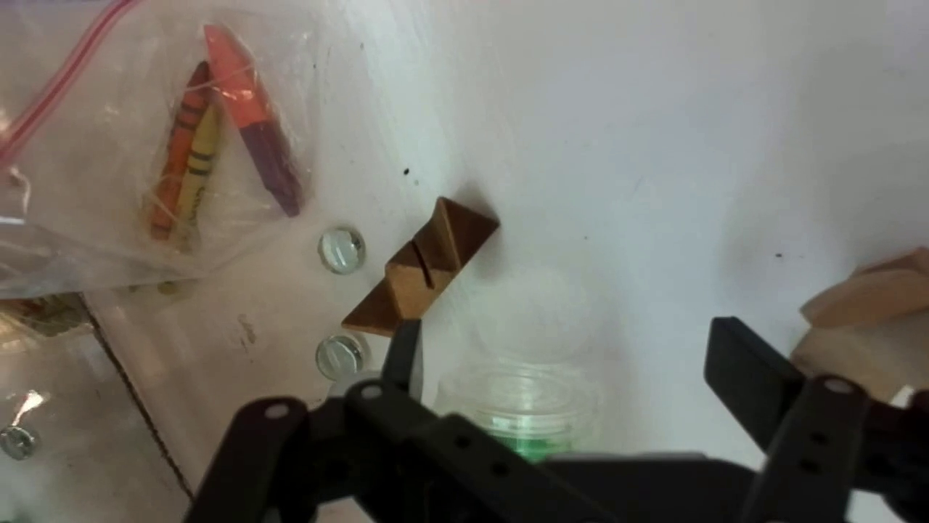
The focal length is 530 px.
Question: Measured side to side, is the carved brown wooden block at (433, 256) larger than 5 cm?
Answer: nope

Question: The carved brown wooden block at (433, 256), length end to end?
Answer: 5.7 cm

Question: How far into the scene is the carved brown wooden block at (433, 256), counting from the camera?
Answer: 18.2 cm

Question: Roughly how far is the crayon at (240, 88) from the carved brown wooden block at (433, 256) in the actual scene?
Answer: 9.4 cm

